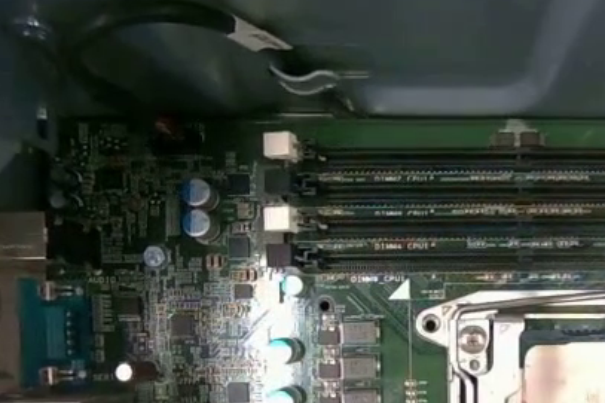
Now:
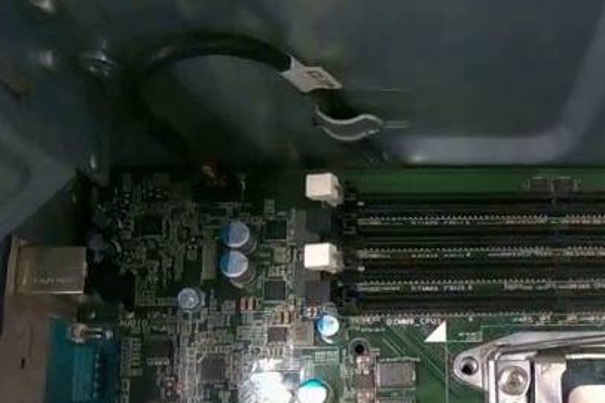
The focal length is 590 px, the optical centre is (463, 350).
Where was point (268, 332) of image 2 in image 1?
[234, 289]
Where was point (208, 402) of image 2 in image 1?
[180, 357]
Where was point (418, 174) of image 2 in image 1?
[381, 126]
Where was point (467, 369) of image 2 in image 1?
[429, 326]
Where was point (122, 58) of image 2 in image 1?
[57, 24]
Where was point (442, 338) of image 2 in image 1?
[405, 295]
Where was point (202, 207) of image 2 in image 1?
[163, 160]
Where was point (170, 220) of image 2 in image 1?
[130, 174]
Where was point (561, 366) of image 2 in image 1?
[519, 326]
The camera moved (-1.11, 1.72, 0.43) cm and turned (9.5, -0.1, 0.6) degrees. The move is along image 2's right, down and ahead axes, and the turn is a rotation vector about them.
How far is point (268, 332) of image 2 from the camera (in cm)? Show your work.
Match in image 1: (234, 289)
Lens distortion: small
Corrected for the turn = (234, 289) rotated by (-9.5, 0.1, -0.6) degrees = (236, 389)
Parallax in y = 389 - 332 = 57 px
Pixels from centre = 389 - 350 = 39 px
Depth = (focal length * move down - pixels from centre * move ahead) / parallax = (590 * 1.72 - 39 * 0.43) / 57 = (1014.8 - 16.77) / 57 = 998.03 / 57 = 17.5 cm
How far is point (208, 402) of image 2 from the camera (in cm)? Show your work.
Match in image 1: (180, 357)
Lens distortion: small
Corrected for the turn = (180, 357) rotated by (-9.5, 0.1, -0.6) degrees = (177, 459)
Parallax in y = 459 - 402 = 57 px
Pixels from centre = 459 - 350 = 109 px
Depth = (focal length * move down - pixels from centre * move ahead) / parallax = (590 * 1.72 - 109 * 0.43) / 57 = (1014.8 - 46.87) / 57 = 967.93 / 57 = 17.0 cm
